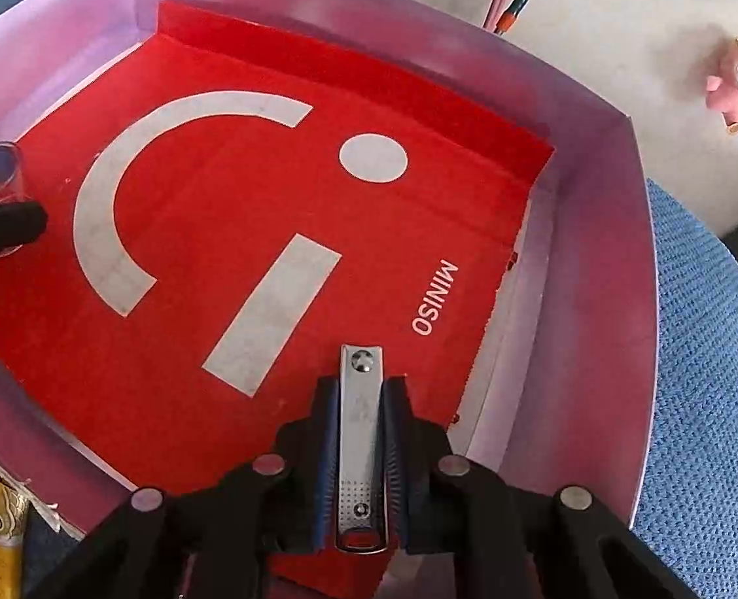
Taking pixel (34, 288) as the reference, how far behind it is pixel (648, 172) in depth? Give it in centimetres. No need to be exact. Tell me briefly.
83 cm, approximately.
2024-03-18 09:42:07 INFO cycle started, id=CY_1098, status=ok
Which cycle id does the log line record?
The log line records cycle id CY_1098.
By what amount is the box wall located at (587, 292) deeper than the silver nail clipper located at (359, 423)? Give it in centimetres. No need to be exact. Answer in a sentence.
My estimate is 2 cm.
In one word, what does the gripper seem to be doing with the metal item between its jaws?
Grasping
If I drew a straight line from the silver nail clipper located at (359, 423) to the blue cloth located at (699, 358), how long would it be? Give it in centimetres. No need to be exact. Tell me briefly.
Roughly 22 cm.
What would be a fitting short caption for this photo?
Gripper holding a nail clipper over a bin
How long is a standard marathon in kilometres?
About 42.2 kilometres
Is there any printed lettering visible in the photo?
Yes, there is printed lettering in the photo.
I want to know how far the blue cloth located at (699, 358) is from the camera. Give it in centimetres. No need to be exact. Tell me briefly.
Approximately 18 cm.
